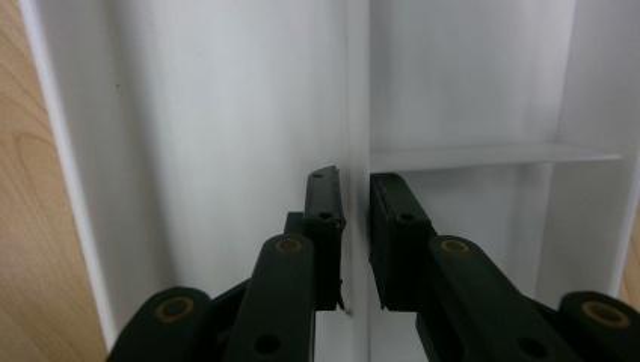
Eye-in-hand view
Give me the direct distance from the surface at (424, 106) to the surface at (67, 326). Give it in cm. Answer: About 15.8 cm.
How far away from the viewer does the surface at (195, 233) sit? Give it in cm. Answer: It's roughly 12.1 cm from the lens.
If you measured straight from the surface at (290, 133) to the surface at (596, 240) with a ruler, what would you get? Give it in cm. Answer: That's roughly 10.6 cm.
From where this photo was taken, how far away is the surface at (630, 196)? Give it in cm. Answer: Estimated at 10.4 cm.
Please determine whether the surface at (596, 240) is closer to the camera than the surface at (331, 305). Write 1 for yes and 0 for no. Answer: 0
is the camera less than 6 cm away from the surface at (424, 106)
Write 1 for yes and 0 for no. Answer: 0
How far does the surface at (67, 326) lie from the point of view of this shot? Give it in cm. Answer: Around 12.7 cm.
